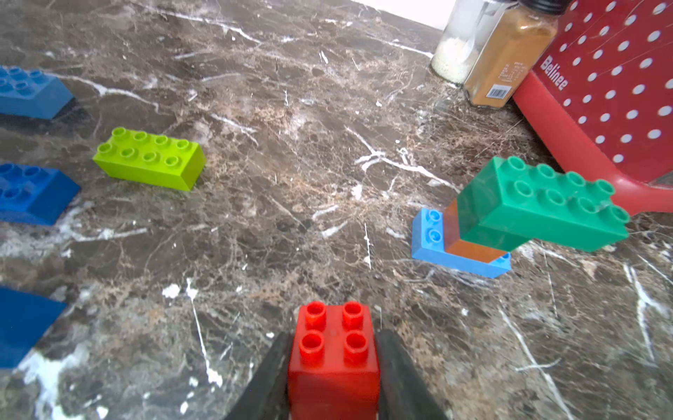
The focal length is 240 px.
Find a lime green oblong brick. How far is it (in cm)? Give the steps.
Position in the image: (138, 156)
Opposite edges: (145, 182), (154, 134)
Size in pixels = √((154 - 145)² + (182 - 134)²) = 49 px
Real size ≈ 3.6 cm
Distance = focal length × real size / size in pixels = 240 × 3.6 / 49 = 17.6 cm
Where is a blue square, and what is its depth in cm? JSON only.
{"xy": [428, 251], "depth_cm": 16.7}
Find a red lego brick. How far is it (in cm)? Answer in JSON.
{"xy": [333, 372], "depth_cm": 7.9}
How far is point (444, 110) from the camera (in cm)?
28.1
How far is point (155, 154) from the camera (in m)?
0.172
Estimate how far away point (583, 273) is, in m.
0.191
